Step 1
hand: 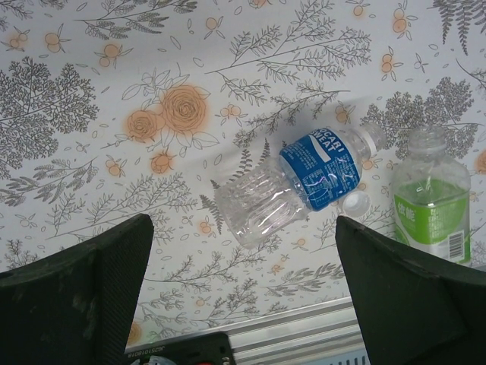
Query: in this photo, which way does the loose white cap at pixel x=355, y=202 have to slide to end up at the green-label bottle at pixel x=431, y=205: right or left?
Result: right
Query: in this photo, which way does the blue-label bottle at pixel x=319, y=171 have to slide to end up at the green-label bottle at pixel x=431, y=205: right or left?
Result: right
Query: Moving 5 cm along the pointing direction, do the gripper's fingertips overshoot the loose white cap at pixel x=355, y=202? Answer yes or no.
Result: no
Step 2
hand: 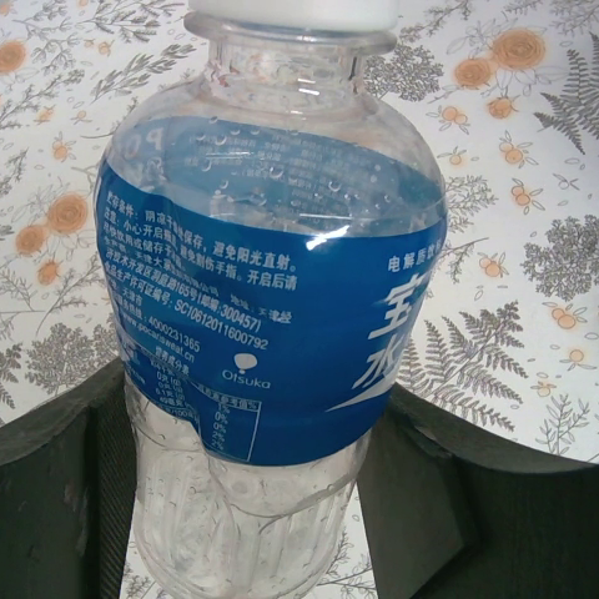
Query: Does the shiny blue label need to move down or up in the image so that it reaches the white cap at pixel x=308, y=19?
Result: up
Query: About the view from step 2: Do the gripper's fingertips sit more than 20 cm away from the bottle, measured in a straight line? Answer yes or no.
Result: no
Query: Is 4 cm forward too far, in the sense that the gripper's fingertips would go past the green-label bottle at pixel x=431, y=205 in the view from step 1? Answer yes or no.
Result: no
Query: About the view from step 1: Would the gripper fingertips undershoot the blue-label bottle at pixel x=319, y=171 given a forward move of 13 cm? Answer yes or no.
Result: no
